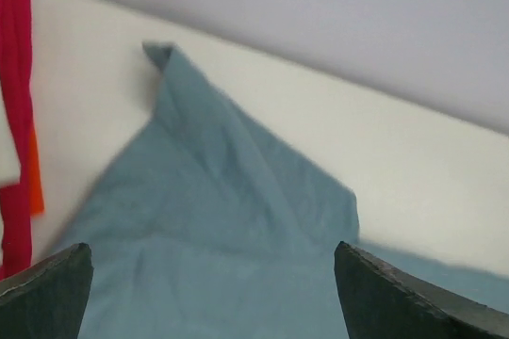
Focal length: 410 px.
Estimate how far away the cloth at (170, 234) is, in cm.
35.1
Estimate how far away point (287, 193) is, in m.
0.35
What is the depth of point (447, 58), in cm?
39.0
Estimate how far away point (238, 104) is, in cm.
36.6
